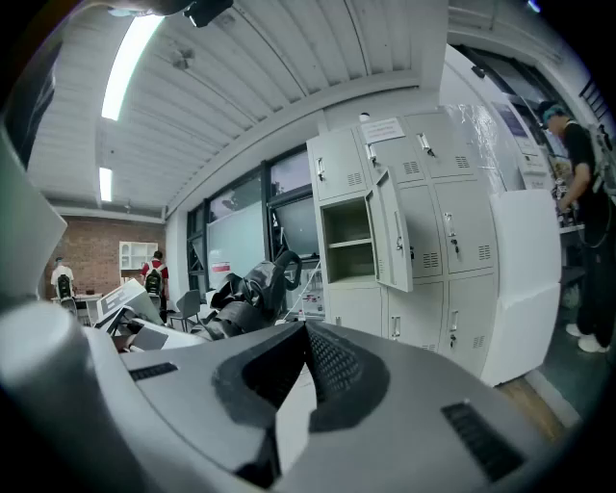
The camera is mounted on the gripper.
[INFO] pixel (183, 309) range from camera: 149 cm
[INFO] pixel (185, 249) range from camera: 265 cm
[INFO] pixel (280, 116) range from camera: 139 cm
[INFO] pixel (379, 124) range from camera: 62 cm
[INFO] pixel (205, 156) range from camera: 179 cm
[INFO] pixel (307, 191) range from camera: 148 cm
